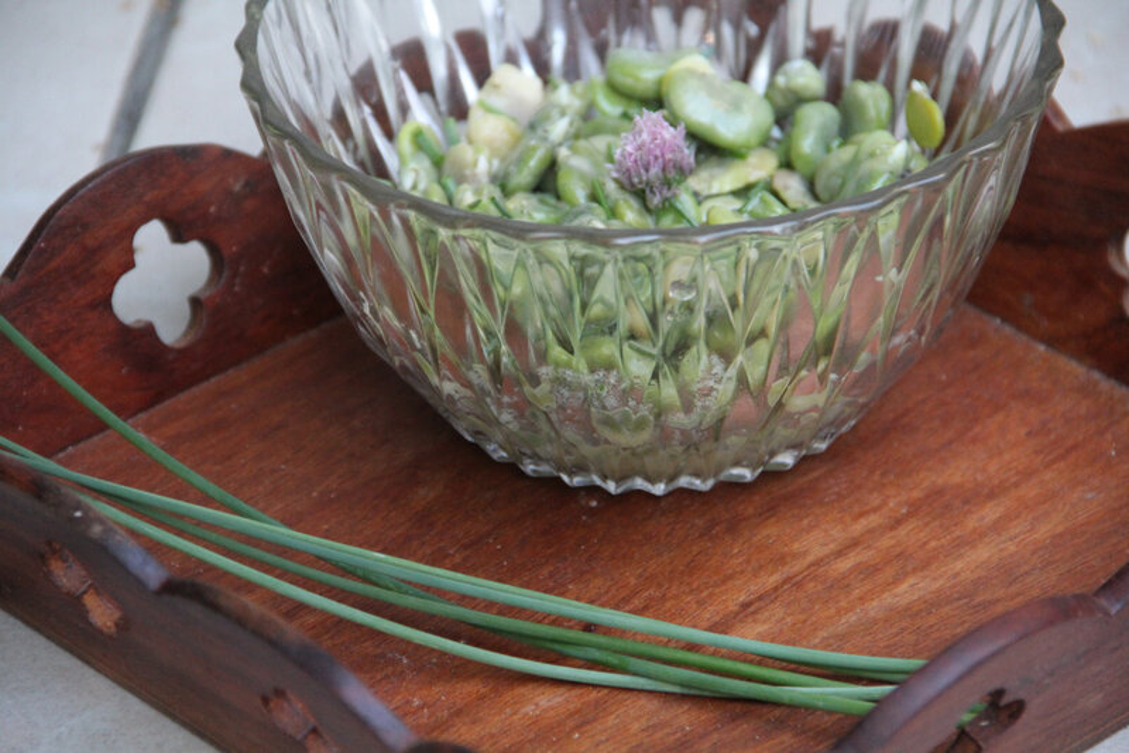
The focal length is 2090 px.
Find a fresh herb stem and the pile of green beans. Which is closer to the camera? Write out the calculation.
Fresh herb stem: at (507, 660), depth ≈ 46.7 cm
Pile of green beans: at (721, 137), depth ≈ 55.0 cm
Compare the depths: 46.7 < 55.0
Closer: fresh herb stem
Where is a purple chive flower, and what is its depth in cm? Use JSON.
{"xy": [652, 157], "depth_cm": 52.5}
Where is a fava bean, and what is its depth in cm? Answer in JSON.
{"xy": [719, 109], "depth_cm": 55.1}
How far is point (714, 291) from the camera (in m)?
0.463
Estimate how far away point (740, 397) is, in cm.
48.9
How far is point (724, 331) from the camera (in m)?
0.472
